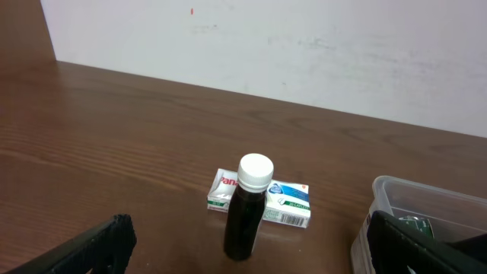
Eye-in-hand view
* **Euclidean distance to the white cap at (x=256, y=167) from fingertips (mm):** 115
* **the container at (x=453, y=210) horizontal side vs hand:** right
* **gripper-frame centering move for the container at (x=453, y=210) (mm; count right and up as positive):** [206, -98]
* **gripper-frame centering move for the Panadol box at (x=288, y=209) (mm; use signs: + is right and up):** [50, -125]
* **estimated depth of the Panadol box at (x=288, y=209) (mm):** 281
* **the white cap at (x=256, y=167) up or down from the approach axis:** down
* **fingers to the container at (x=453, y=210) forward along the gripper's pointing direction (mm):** 114
